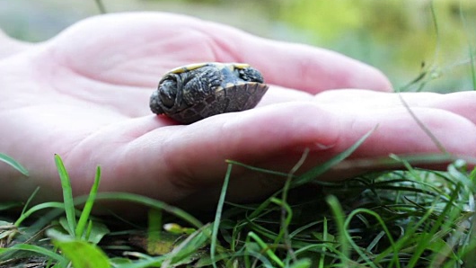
Q: How long would a straight line from the surface at <196, 111> to the grass blade at <66, 192> be (cm)? Leave out the unit.
A: 4.6
Q: The turtle shell at <207, 91> is how far from the camera (cm)? Leave out the unit.
A: 21.5
Q: Please report the distance between the lens and the grass blade at <66, 192>. [cm] Leave out the unit.
A: 18.2
Q: Pick the nearer of the surface at <459, 152> and the surface at <256, 47>.
A: surface at <459, 152>
Q: Assess if the surface at <204, 56> is at a larger distance from the camera than the surface at <196, 111>.
A: yes
Q: Please estimate how far the turtle shell at <207, 91> lies from the surface at <256, 47>. [cm] Leave out the unit.
A: 7.4
